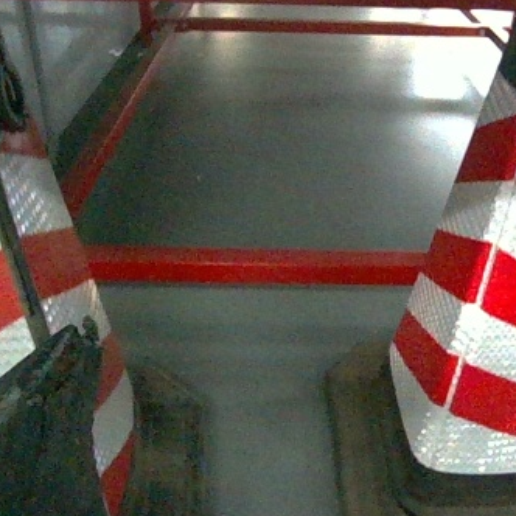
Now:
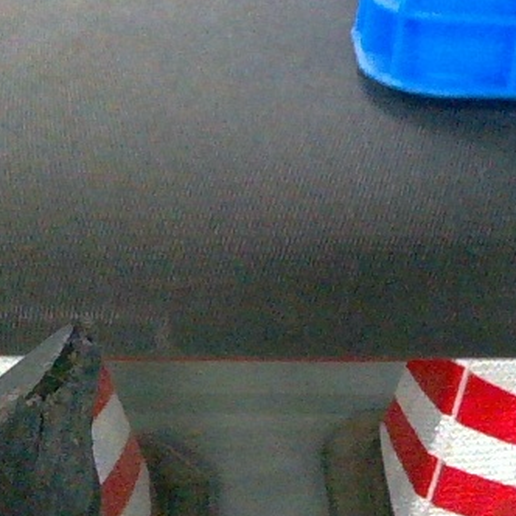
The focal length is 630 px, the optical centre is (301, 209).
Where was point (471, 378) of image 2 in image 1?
[500, 255]
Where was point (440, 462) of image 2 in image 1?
[461, 361]
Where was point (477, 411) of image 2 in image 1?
[505, 296]
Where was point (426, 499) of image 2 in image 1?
[443, 407]
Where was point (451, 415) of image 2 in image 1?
[475, 303]
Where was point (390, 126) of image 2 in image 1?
out of view
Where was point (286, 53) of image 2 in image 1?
out of view
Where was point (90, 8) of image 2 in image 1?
out of view
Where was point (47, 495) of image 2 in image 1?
on the gripper
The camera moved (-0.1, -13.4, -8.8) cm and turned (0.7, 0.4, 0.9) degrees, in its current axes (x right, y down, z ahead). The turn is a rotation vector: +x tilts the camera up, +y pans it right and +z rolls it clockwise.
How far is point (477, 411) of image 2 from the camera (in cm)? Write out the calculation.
In image 1: (505, 296)
Lens distortion: small
With the camera's turn undone = (505, 296) rotated by (-0.7, -0.4, -0.9) degrees = (502, 300)
Shift in y = 300 − 411 = -111 px
Pixels from centre = 300 − 209 = 91 px
Depth = (focal length × move down − pixels from centre × move ahead) ÷ shift = (630 × (-13.4) − 91 × (-8.8)) ÷ (-111) = (-8442 − (-800.8)) ÷ (-111) = -7641.2 ÷ (-111) = 68.8 cm
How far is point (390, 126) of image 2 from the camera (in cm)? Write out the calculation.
In image 1: out of view, so can't triangulate
Depth ≈ 23.5 cm
